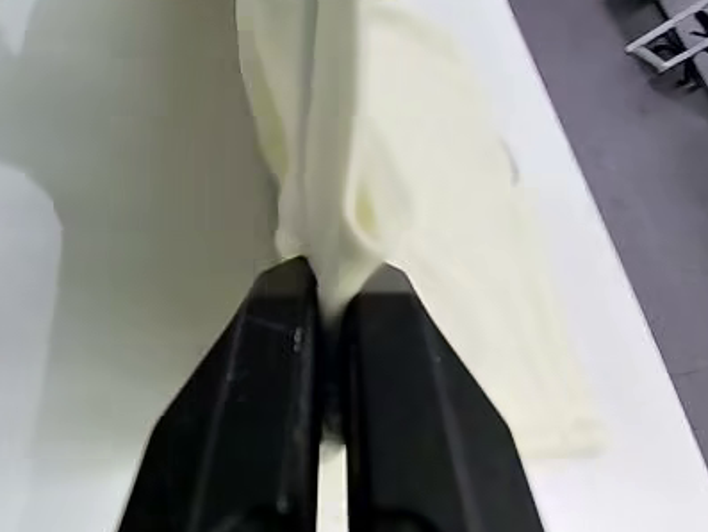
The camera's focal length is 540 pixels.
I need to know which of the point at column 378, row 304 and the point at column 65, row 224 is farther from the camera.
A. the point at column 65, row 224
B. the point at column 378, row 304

A

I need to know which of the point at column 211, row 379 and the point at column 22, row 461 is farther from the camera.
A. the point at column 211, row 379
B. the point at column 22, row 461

B

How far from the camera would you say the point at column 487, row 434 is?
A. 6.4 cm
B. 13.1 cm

A

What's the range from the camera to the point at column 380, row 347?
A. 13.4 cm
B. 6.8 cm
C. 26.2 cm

B

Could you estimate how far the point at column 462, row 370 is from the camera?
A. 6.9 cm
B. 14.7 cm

A

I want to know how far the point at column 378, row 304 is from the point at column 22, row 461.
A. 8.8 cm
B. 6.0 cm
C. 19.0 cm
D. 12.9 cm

D

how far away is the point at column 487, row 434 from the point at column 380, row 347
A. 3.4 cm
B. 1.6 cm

B

